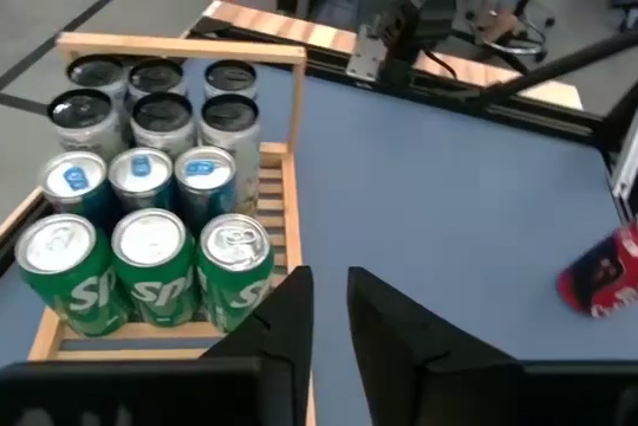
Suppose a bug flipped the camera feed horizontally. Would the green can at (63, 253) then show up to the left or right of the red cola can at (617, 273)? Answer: right
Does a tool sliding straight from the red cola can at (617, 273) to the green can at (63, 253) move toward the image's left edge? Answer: yes
